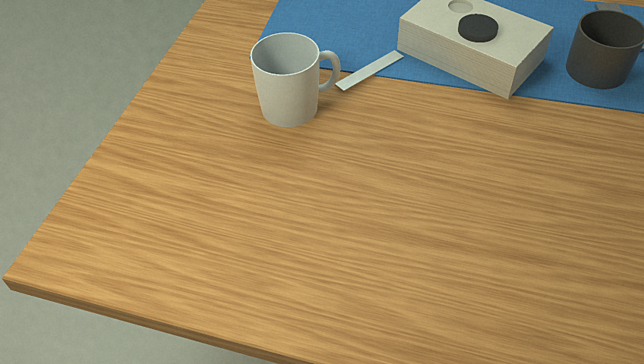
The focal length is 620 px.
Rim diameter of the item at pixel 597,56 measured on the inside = 7.8 centimeters
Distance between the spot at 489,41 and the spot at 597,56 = 13.3 centimeters
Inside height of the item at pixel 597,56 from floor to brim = 6.4 centimeters
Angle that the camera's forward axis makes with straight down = 41°
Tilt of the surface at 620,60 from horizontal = 89°
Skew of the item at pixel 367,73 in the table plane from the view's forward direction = 52°
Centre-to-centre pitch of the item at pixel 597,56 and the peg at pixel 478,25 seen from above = 16.6 centimeters
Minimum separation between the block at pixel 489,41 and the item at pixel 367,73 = 0.8 centimeters
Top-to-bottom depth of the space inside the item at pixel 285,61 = 8.3 centimeters
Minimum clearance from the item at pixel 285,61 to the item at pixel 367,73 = 2.1 centimeters
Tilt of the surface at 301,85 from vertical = 2°
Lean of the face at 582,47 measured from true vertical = 0°
